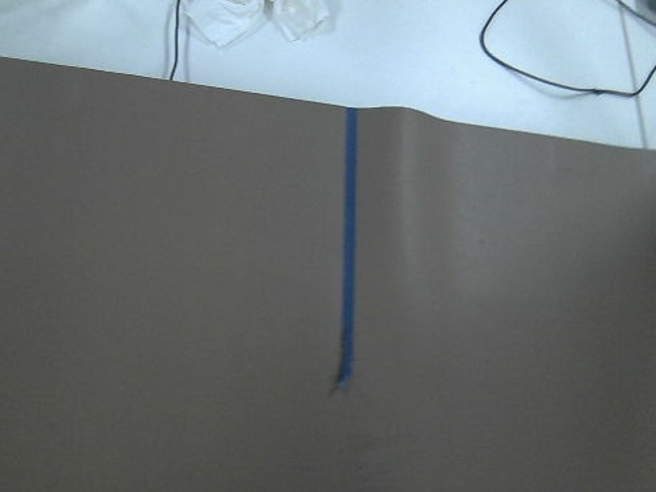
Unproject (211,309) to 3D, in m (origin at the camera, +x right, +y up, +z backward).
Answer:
(-0.088, -0.048, -0.460)

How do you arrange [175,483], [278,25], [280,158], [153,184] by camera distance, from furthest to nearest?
[278,25], [280,158], [153,184], [175,483]

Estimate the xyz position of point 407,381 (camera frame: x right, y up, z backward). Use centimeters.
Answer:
(6.2, -10.5, -48.1)

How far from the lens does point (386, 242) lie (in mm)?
517

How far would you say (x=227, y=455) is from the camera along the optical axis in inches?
16.84

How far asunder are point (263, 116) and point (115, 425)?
0.275 metres

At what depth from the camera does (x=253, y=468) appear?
0.429 metres

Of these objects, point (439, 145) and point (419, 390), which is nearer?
point (419, 390)

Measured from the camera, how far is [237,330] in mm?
460

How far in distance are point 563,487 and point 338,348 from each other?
20.7 cm

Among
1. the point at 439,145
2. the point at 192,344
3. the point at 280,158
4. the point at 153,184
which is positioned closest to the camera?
the point at 192,344

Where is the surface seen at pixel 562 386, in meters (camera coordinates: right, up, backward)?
(0.193, -0.116, -0.515)

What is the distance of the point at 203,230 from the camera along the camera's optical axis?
0.479 m

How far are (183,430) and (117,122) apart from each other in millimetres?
247

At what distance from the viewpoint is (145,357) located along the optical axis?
435 mm

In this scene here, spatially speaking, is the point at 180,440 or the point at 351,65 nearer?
the point at 180,440

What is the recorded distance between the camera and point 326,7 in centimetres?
71.9

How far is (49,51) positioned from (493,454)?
56.0cm

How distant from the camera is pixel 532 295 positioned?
537 mm

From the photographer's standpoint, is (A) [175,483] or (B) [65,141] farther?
(B) [65,141]

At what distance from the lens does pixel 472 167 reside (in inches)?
22.22

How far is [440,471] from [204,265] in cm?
23.6

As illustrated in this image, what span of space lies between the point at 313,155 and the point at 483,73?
1.065 ft
